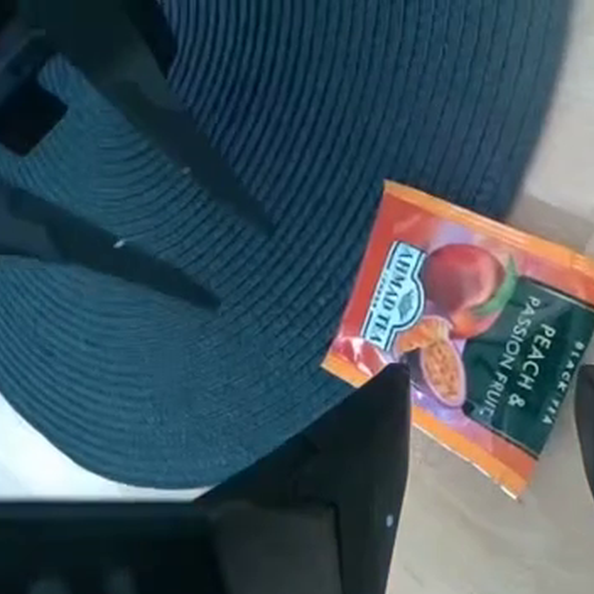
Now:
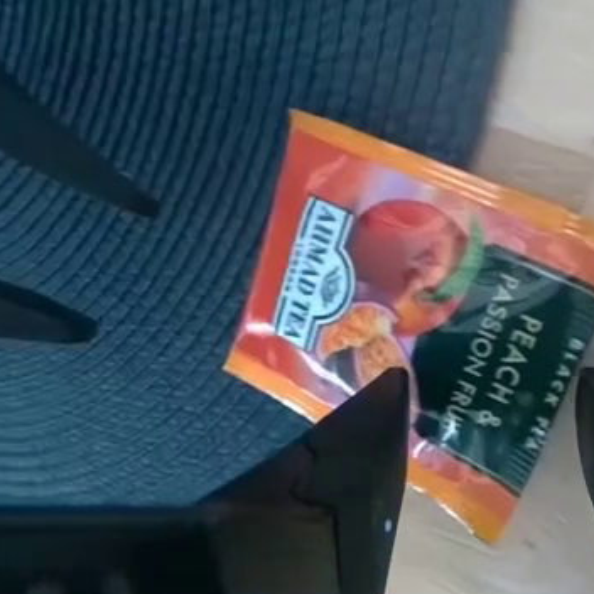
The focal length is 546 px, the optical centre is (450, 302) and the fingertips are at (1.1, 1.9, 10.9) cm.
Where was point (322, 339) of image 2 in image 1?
[398, 342]
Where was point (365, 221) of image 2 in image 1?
[433, 258]
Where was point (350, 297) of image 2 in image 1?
[420, 312]
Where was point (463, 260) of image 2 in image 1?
[501, 286]
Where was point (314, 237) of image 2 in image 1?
[396, 268]
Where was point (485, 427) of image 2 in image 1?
[513, 407]
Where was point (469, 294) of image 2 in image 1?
[505, 310]
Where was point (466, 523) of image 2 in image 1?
[496, 481]
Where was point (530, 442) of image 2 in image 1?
[546, 418]
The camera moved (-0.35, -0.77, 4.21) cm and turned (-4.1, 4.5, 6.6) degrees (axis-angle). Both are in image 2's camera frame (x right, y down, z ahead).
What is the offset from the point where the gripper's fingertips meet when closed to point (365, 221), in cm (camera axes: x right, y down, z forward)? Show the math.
In image 1: (433, 258)
Lens distortion: small, but the parallax is too slight for a reliable depth
Estimated depth ≈ 10.7 cm
Right of the camera = (x - centre x) · depth / focal length = (365 - 450) · 10.7 / 546 = -1.7 cm
Down from the camera = (y - centre y) · depth / focal length = (221 - 302) · 10.7 / 546 = -1.6 cm
From the fingertips = (right, down, depth) - fingertips = (-1.7, -1.6, 10.7) - (1.1, 1.9, 10.9) = (-2.8, -3.5, -0.2) cm
Between the fingers? no
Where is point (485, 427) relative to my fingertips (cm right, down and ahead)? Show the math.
In image 1: (513, 407)
Lens distortion: small
Without the rotation = (513, 407) rotated by (4.1, -4.5, -6.6) degrees = (479, 361)
Shift in y = 361 - 427 = -66 px
Pixels from centre = 361 - 302 = 59 px
Depth = (focal length · move down - pixels from centre · move ahead) / shift = (546 · (-0.77) - 59 · 4.21) / (-66) = (-420.42 - 248.39) / (-66) = -668.81 / (-66) = 10.1 cm
Right of the camera = (x - centre x) · depth / focal length = (485 - 450) · 10.1 / 546 = 0.6 cm
Down from the camera = (y - centre y) · depth / focal length = (427 - 302) · 10.1 / 546 = 2.3 cm
From the fingertips = (right, down, depth) - fingertips = (0.6, 2.3, 10.1) - (1.1, 1.9, 10.9) = (-0.5, 0.4, -0.8) cm
Between the fingers? yes
